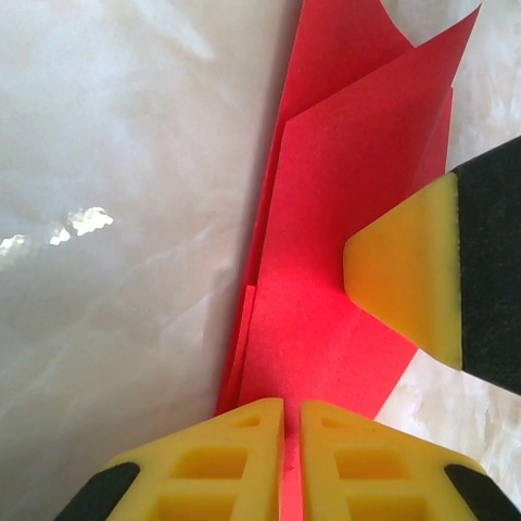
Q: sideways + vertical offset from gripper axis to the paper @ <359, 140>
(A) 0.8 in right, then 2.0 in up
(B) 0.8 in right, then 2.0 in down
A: A
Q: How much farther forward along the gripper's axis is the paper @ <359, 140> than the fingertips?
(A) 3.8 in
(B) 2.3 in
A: B
